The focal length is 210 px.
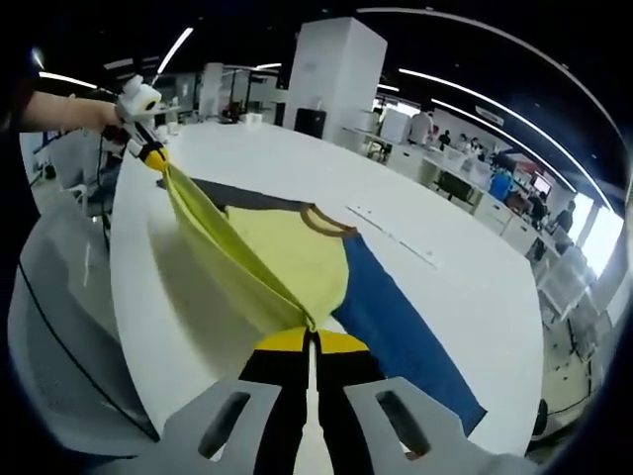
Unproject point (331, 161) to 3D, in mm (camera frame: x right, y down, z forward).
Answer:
(88, -342, 892)

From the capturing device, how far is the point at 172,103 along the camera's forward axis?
12.552 ft

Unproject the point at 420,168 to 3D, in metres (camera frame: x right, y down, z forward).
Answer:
(1.234, -0.790, 2.058)

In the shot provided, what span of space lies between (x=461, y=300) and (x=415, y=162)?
212.8 centimetres

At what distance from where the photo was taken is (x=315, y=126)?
8.512 ft

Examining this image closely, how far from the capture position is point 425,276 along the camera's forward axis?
0.384 meters

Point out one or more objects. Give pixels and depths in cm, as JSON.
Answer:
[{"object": "garment", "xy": [287, 252], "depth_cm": 37.0}, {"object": "pale strip", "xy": [396, 237], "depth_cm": 48.1}]

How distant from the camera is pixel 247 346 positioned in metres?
0.222

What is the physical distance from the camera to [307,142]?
1.131 meters

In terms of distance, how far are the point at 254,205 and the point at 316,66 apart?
3100 mm

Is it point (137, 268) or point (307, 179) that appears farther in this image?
point (307, 179)

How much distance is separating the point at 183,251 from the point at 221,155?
0.575 meters

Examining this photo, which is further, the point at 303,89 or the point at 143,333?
the point at 303,89

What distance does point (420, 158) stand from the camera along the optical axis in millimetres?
1979

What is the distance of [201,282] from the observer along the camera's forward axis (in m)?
0.282

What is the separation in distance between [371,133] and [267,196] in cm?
237.7

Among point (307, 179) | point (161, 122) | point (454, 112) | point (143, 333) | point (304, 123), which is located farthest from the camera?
point (454, 112)

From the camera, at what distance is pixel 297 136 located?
4.134ft
